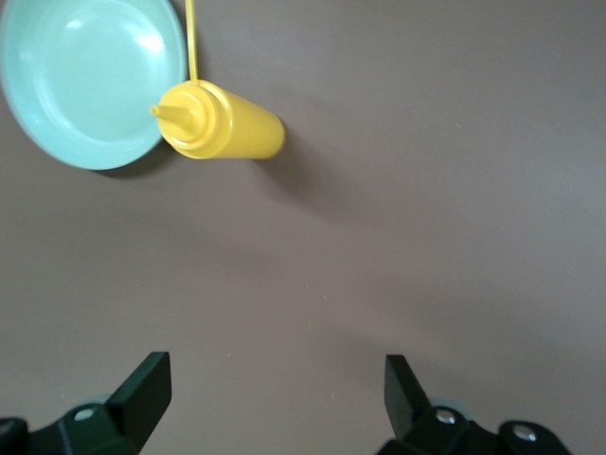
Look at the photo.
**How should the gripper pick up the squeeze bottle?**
Grip it gently around the body so it isn't squeezed too hard.

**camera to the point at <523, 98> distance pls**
Its depth is about 30.9 centimeters.

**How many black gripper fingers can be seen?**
Two fingers

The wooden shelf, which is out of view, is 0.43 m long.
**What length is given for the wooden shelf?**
The wooden shelf is given as 0.43 m long.

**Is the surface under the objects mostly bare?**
Yes, most of the surface is empty.

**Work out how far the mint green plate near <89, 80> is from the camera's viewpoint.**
Somewhere near 37.3 centimeters.

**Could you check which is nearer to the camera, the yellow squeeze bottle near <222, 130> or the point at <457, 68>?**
The yellow squeeze bottle near <222, 130> is closer.

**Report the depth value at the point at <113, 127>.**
Roughly 37.5 centimeters from the viewpoint.

